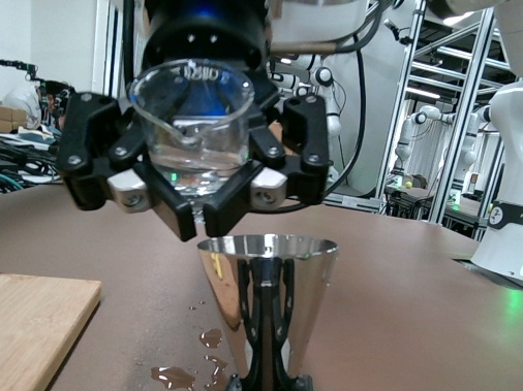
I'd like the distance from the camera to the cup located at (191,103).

7.3 in

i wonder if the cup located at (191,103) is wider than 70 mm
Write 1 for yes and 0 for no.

0

